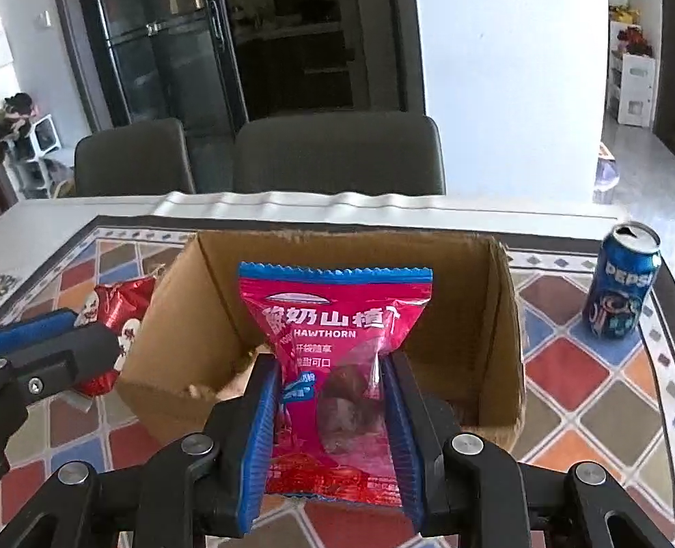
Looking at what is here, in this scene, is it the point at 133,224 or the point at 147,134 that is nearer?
the point at 133,224

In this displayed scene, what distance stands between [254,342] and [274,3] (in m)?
3.512

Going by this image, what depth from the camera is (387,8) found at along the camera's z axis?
4.031 ft

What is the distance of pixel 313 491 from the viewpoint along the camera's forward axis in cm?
11.3

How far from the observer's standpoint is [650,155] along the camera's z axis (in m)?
2.226

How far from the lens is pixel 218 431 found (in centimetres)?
8.6

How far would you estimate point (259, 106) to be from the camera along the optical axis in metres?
3.396

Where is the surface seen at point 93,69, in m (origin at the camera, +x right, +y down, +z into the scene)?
(-1.153, -0.951, 1.578)

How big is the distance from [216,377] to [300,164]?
448mm

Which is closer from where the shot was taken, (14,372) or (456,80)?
(14,372)

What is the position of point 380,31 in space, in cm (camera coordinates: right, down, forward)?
(15.5, -85.3, 130.8)

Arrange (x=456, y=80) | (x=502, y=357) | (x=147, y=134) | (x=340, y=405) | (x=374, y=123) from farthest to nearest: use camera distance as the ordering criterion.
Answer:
(x=456, y=80), (x=147, y=134), (x=374, y=123), (x=502, y=357), (x=340, y=405)

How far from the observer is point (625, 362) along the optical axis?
335 mm

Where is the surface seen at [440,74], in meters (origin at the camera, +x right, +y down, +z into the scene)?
(0.322, -0.615, 1.173)

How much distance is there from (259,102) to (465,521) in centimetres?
370.5

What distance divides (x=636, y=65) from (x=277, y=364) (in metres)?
3.581

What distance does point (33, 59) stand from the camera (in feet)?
4.978

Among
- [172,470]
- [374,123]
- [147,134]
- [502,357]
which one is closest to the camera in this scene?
[172,470]

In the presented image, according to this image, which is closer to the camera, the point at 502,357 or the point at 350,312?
the point at 350,312

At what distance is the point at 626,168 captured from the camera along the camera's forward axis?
6.956 feet

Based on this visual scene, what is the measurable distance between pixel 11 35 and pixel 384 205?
7.536 feet

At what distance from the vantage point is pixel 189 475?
6.8 centimetres

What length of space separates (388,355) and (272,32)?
3592 millimetres
